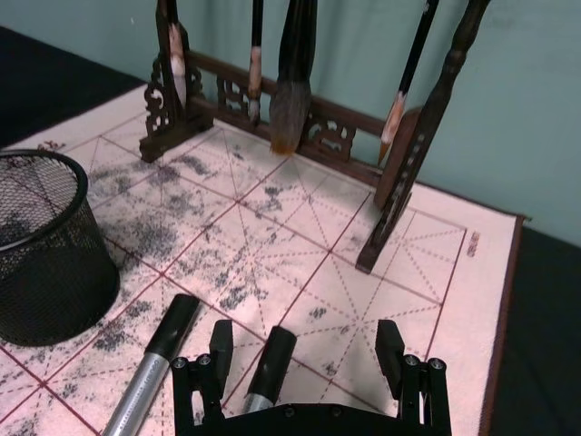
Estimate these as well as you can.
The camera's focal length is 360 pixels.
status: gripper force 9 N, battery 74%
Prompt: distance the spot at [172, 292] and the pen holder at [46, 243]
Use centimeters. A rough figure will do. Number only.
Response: 10

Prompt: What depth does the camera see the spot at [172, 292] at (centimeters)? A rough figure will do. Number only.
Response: 27

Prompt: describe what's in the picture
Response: A gripper is over a stained white mat with a red grid, with markers and a black mesh cup on it and brushes hanging from a dark carved stand behind.

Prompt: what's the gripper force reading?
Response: The gripper force is 9 N.

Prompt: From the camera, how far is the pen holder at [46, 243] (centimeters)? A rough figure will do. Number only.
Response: 19

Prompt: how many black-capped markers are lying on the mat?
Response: Two markers

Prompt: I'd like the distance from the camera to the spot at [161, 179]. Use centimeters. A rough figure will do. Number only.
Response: 36

